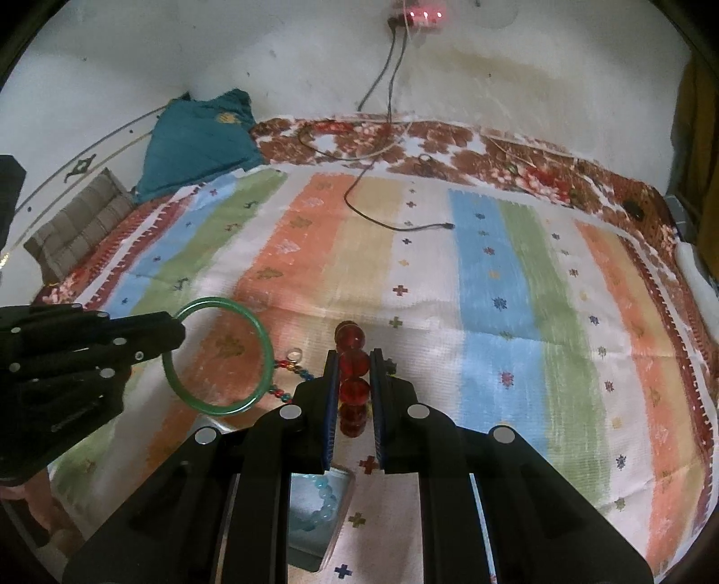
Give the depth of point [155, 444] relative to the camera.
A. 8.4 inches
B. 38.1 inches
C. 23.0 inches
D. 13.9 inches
A
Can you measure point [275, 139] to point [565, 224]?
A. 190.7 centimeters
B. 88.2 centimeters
B
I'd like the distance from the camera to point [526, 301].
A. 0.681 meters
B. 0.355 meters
B
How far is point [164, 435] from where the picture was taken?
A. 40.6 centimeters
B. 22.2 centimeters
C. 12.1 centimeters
B
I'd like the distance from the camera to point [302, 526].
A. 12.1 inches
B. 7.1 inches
B
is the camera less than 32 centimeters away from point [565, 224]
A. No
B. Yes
A
